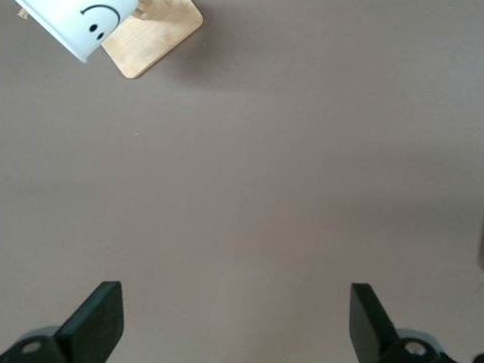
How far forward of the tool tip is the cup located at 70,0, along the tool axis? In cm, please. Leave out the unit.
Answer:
18.6
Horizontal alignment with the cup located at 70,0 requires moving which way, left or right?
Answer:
left
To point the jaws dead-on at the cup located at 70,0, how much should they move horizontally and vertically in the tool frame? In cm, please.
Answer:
15.6 to the left, 18.4 up
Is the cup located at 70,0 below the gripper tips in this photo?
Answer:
no
